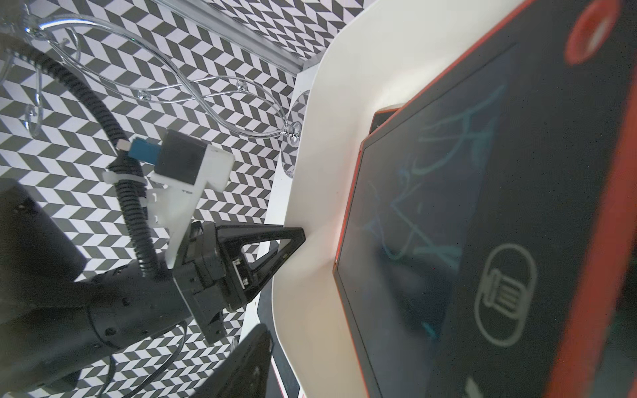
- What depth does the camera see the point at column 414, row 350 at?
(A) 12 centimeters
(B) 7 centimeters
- A
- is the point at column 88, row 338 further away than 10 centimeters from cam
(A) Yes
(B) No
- A
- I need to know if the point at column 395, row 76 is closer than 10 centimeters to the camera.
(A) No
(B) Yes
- A
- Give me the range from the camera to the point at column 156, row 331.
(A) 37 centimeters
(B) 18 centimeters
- B
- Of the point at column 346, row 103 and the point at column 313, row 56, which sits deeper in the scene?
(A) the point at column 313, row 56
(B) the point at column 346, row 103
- A
